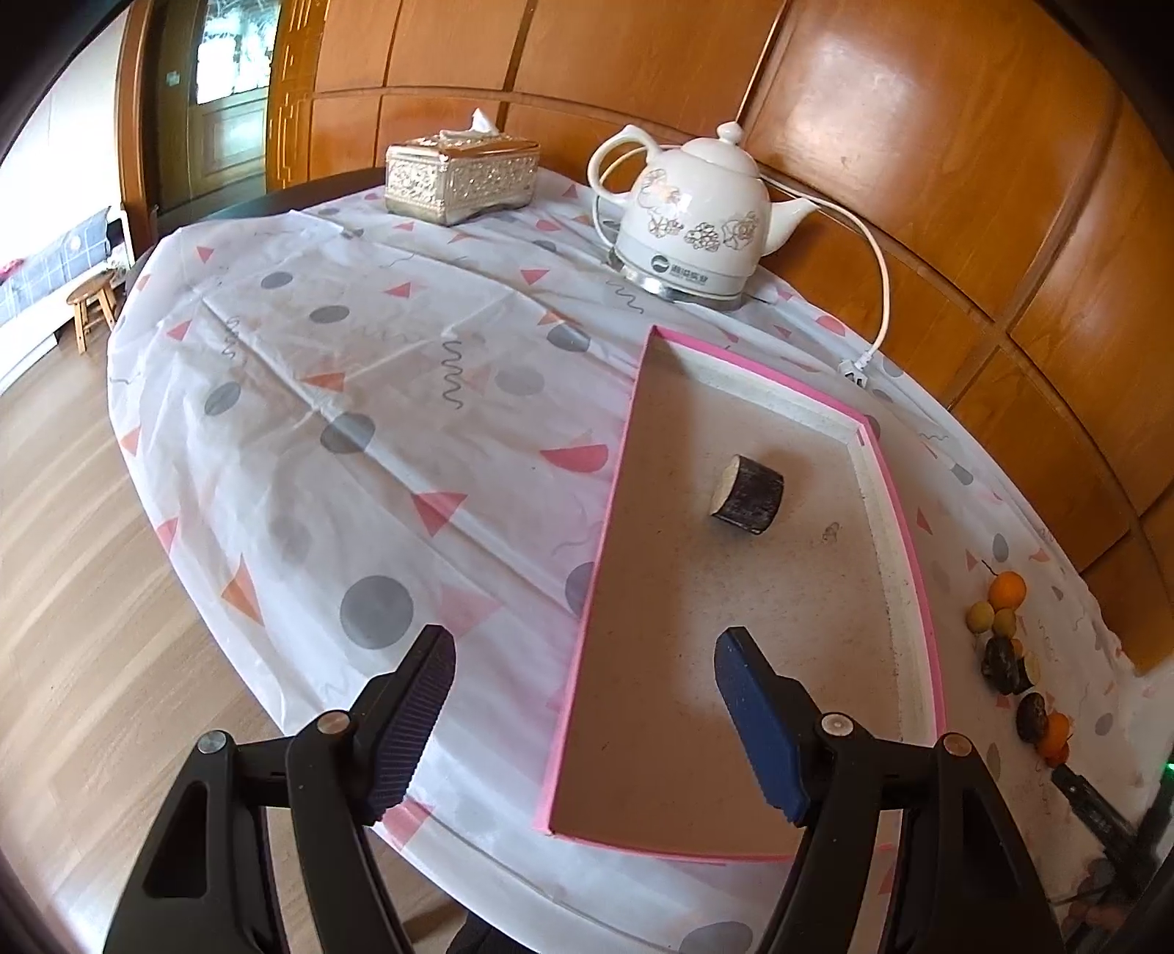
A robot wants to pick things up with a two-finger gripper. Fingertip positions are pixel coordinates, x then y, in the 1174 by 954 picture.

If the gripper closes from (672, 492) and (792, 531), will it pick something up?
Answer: Yes

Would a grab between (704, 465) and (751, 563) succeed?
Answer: Yes

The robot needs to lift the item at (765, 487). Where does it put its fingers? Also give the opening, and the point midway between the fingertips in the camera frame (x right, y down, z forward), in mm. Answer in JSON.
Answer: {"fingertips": [[694, 492], [777, 528]], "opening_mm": 50, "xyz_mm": [79, 0, 222]}

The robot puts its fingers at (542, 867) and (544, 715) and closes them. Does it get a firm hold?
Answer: No

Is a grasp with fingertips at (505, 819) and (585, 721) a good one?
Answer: No

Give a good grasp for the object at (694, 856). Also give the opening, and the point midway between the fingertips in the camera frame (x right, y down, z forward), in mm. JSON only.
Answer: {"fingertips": [[525, 663], [615, 647]], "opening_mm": 35, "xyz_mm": [-4, 53, 159]}

